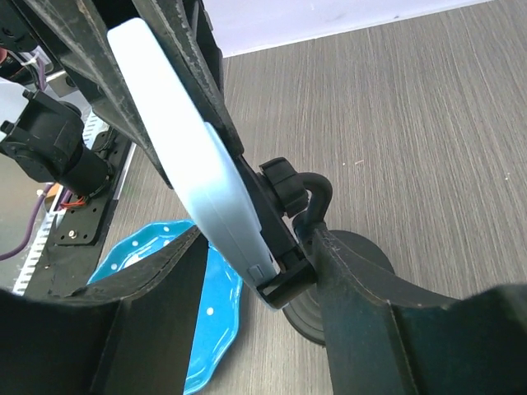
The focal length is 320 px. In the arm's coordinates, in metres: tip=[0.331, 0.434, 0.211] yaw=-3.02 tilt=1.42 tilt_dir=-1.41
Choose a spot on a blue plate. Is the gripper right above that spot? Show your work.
Blue plate: at (218, 314)
Where the gripper would land: (258, 235)
Gap right in the image ≈ -0.093 m
Gap up in the image ≈ 0.004 m
Image right, in the arm's axes = (cos(yaw), sin(yaw)) = (cos(-3.02), sin(-3.02)) = (-0.993, -0.121)
Image up, in the arm's axes = (-sin(yaw), cos(yaw)) = (0.121, -0.993)
Move = gap right × image right + gap up × image up = -0.093 × (-0.993, -0.121) + 0.004 × (0.121, -0.993) = (0.093, 0.007) m
Target = tip + move = (0.331, 0.434) + (0.093, 0.007) = (0.424, 0.441) m
Length of the move = √(0.093² + 0.007²) = 0.093 m
Lined up (within 0.02 m)? 0.093 ≥ 0.02, so no
